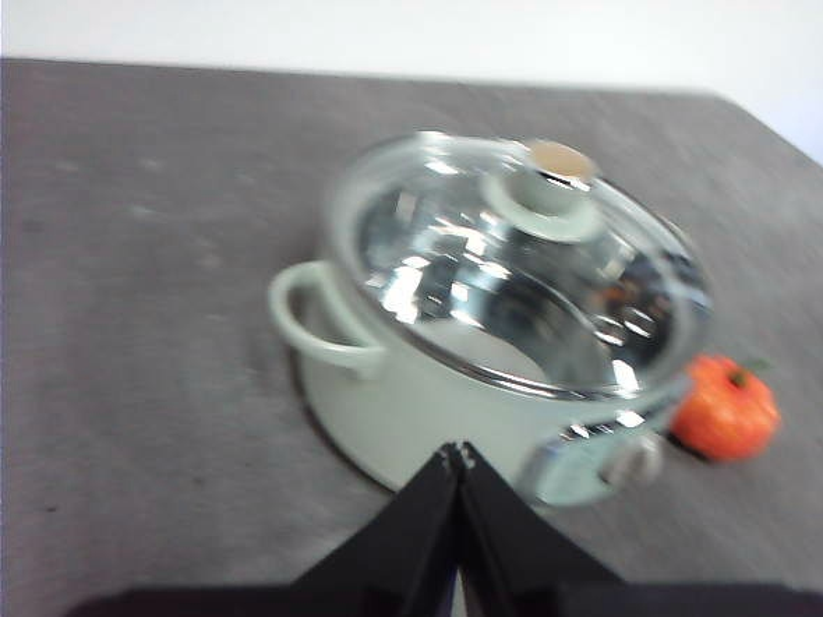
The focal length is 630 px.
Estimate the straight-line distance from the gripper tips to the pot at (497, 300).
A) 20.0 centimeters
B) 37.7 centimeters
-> B
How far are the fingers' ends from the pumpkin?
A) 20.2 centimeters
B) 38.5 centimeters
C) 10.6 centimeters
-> B
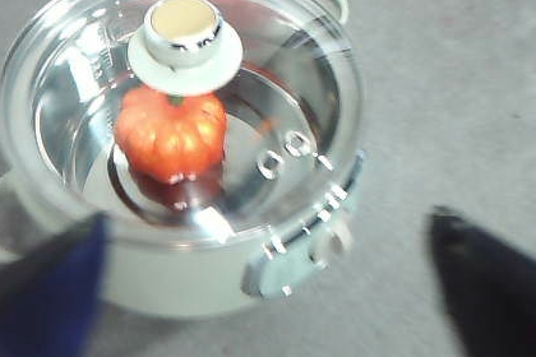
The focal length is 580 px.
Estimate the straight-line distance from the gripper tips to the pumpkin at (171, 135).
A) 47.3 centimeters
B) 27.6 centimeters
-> B
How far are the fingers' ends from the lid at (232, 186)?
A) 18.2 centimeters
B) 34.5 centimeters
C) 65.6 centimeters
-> B
